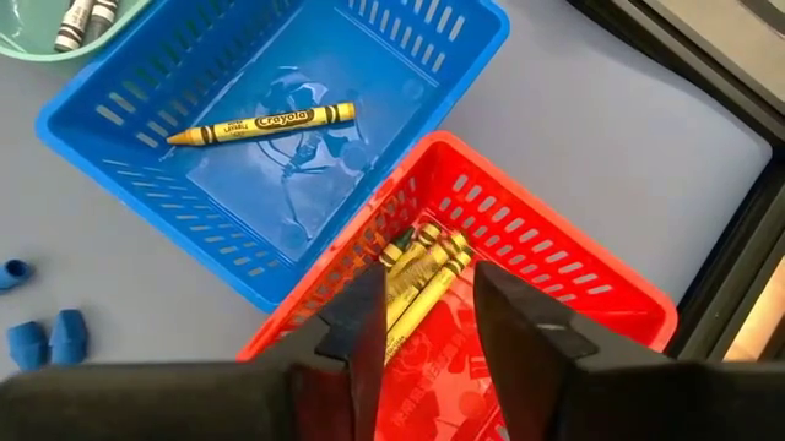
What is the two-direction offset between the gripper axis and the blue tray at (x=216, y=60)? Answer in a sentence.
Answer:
Aligning the claw with the blue tray at (x=216, y=60) in the gripper's own frame takes 9.3 cm to the left and 6.0 cm up.
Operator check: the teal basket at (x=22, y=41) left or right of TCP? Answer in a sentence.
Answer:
In this image, the teal basket at (x=22, y=41) sits on the gripper's left.
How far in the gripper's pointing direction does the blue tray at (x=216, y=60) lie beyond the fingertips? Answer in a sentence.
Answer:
The approach-axis offset between the TCP and the blue tray at (x=216, y=60) is 10.7 cm.
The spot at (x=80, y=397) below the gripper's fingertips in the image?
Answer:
Yes.
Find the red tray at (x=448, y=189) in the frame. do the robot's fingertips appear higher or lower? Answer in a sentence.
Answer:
In the frame, the robot's fingertips appear lower than the red tray at (x=448, y=189).
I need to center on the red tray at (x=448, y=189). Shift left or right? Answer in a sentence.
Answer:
Relative to the gripper, the red tray at (x=448, y=189) is on the right.
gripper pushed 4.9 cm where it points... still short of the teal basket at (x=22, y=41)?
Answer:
Yes
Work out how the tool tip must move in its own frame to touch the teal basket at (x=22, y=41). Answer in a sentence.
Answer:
Measured from the fingertips in the end effector's frame, the teal basket at (x=22, y=41) lies 18.9 cm to the left, 6.8 cm up and 11.4 cm forward.
